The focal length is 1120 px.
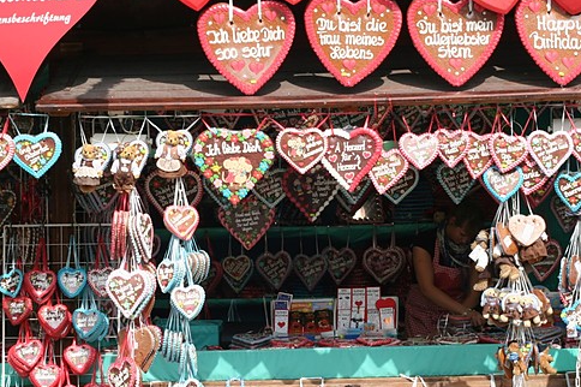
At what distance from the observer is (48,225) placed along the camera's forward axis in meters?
6.40

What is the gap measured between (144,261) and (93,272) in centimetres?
41

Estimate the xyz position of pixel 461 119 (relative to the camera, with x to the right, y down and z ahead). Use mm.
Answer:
(946, -408, 6237)

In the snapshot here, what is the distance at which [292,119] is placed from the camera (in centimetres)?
623

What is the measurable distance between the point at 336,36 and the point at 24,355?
2.47m

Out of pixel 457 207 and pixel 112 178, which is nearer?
pixel 112 178

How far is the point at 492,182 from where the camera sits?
19.5 ft

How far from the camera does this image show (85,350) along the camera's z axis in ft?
20.6

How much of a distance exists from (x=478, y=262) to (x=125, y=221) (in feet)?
6.21

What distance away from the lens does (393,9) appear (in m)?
5.94

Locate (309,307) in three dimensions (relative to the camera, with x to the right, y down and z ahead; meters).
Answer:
(0.12, 0.74, 7.35)

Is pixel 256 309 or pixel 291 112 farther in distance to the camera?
pixel 256 309

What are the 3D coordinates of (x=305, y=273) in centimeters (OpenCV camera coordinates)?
(11, 56, 788)

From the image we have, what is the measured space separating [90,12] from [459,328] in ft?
9.59

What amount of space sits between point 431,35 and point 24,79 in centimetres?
214

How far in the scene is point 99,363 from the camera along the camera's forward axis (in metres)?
6.30

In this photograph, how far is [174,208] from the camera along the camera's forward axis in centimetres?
600

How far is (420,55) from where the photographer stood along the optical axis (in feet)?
21.0

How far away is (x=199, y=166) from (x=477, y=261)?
1575mm

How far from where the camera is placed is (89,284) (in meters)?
6.24

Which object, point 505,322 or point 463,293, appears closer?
point 505,322
